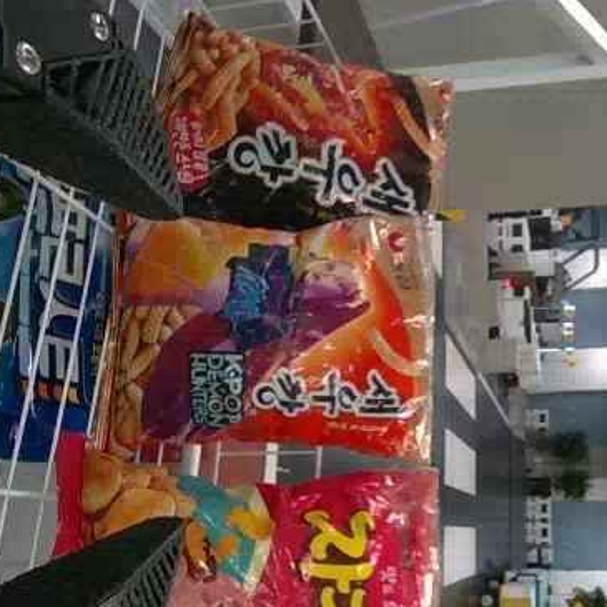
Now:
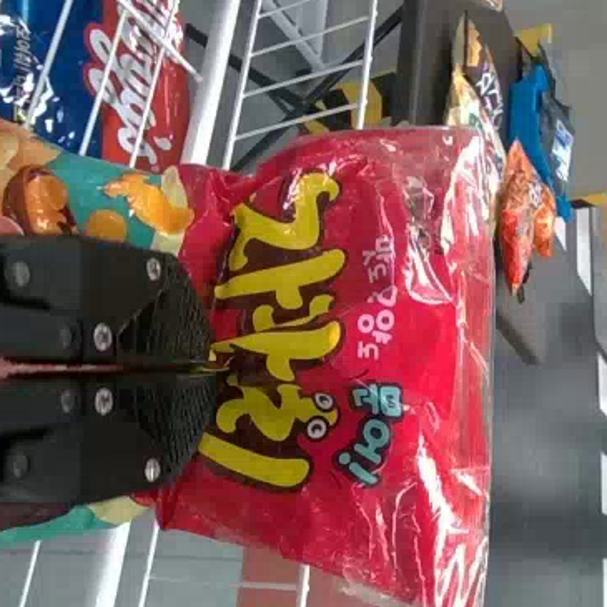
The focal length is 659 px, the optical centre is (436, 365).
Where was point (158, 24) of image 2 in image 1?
hidden
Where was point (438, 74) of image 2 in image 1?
hidden
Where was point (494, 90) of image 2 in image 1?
hidden
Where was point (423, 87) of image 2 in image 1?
hidden
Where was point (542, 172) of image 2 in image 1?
hidden
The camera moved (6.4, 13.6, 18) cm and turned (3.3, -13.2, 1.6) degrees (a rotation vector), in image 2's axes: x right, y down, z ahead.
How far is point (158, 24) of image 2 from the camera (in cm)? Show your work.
Same point in image 1: hidden, so can't triangulate
Estimated depth: about 33.1 cm
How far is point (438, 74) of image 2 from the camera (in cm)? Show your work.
Same point in image 1: hidden, so can't triangulate
Estimated depth: about 110.3 cm
